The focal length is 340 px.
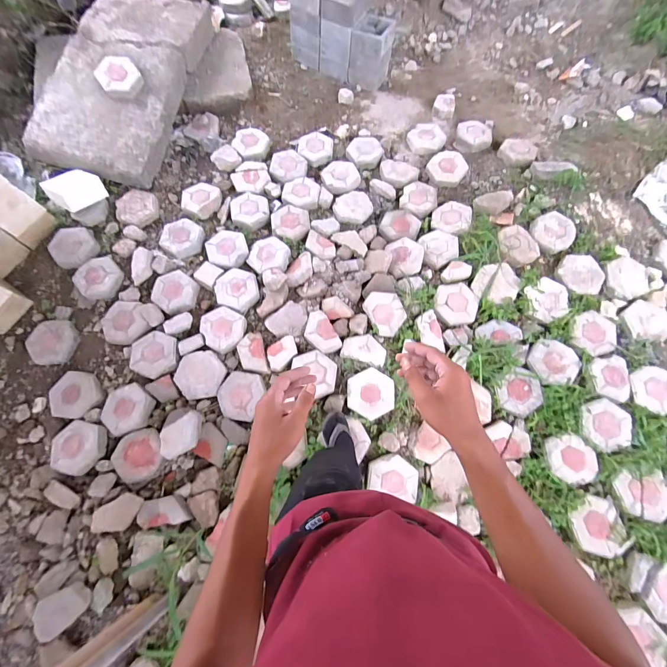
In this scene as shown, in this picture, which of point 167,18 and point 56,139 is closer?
point 56,139

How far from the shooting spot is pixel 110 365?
1.576 meters

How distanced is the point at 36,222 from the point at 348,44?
78.78 inches

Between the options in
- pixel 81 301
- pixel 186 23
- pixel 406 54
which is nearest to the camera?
pixel 81 301

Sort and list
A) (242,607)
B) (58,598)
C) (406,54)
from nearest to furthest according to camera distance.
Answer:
(242,607) → (58,598) → (406,54)

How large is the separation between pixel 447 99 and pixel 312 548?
251.0cm

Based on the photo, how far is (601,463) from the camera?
4.502 ft

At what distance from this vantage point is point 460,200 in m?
1.848

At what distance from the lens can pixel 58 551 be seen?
50.30 inches

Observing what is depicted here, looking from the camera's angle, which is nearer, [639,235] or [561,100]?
[639,235]

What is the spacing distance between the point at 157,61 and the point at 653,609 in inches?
129.55

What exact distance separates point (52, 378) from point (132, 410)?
44.1 cm

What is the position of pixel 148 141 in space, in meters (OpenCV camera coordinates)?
(-0.983, -1.021, 1.791)

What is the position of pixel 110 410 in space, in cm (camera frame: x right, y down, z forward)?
(-96.8, 33.2, 146.3)

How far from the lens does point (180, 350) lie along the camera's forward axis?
151.1cm

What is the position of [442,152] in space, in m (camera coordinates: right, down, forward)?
(0.611, -1.015, 1.890)

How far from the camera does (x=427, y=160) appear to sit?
6.322 ft

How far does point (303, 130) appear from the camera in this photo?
81.87 inches

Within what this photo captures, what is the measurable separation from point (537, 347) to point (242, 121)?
209.4 cm

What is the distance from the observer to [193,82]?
2025mm

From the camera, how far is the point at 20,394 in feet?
5.064

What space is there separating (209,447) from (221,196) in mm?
1309

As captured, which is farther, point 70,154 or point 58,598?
point 70,154
